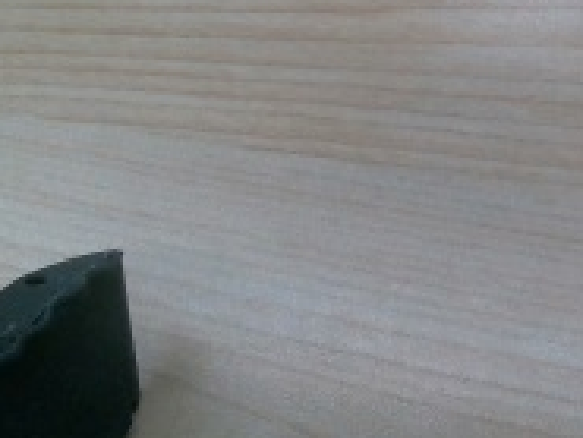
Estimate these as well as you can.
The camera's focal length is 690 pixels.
<question>Which is further off, pixel (105, 275) or pixel (329, 89)?</question>
<answer>Pixel (329, 89).</answer>
<question>How far back from the lens is pixel (382, 291) in cm? Roughly is fine.</question>
<answer>10 centimetres.</answer>
<question>Checking: how far is pixel (486, 17) from my camera right now in cm? Roughly is fine.</question>
<answer>13 centimetres.</answer>
<question>farther from camera: pixel (436, 417) or pixel (404, 29)?</question>
<answer>Pixel (404, 29).</answer>
